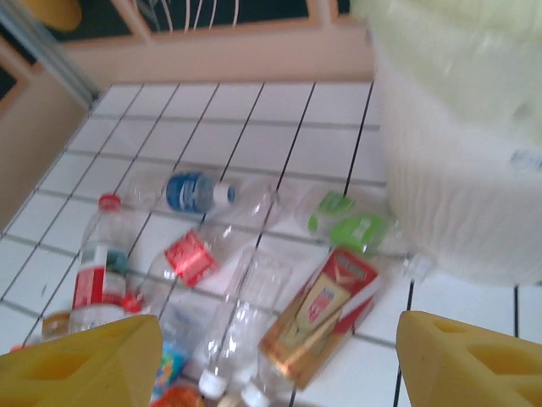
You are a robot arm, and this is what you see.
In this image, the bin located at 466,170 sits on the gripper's right.
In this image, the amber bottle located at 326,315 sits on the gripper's right.
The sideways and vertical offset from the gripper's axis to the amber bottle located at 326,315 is 5.1 cm to the right and 16.5 cm down.
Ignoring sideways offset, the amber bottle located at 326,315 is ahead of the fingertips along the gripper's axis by 17.4 cm.
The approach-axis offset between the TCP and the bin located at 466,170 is 13.3 cm.
